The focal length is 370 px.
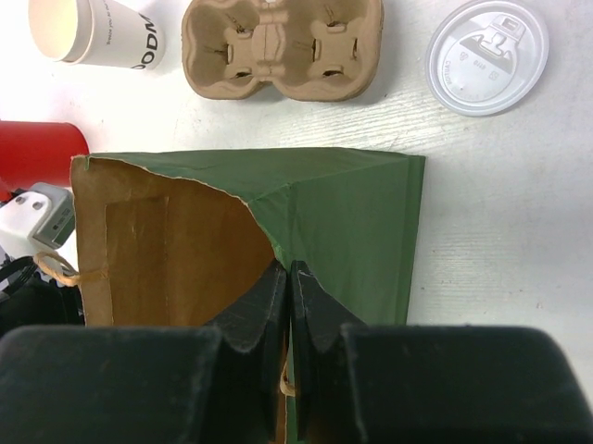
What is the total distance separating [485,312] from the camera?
0.352 m

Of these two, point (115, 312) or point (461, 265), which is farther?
point (461, 265)

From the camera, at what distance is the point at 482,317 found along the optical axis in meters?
0.355

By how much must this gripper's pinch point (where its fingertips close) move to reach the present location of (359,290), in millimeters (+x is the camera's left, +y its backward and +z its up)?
(-43, -77, -25)

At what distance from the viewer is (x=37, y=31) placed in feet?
1.278

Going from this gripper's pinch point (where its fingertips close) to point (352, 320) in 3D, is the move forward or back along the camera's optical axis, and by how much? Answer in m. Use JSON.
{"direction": "back", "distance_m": 0.069}

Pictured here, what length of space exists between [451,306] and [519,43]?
0.245m

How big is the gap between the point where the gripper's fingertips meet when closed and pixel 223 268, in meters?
0.143

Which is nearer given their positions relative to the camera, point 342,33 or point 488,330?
point 488,330

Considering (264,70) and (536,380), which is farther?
(264,70)

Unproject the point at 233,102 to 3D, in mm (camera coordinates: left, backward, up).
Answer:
(74, -441, 144)

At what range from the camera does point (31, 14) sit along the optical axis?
38.8 cm

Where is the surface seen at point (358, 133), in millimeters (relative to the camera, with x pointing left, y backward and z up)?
(-66, -378, 90)

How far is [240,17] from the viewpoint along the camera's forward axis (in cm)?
37.5

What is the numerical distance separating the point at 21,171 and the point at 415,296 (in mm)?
540

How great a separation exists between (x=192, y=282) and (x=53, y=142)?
1.421 ft

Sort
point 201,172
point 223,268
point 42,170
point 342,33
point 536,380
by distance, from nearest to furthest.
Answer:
point 536,380 < point 201,172 < point 223,268 < point 342,33 < point 42,170

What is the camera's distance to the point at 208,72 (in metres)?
0.404

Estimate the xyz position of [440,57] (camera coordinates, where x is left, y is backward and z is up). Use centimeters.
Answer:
(-13.1, -32.4, 14.6)

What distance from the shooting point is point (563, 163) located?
0.302m

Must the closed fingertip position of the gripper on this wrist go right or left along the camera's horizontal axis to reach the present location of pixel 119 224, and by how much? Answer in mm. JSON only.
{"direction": "left", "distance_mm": 93}

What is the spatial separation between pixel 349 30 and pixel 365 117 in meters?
0.083

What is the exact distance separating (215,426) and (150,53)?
513mm

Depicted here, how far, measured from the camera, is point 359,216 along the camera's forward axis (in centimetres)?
21.3

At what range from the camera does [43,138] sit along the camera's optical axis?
52.7cm

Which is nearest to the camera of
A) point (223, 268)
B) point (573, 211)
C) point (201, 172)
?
point (201, 172)

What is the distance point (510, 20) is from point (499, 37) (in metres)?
0.013
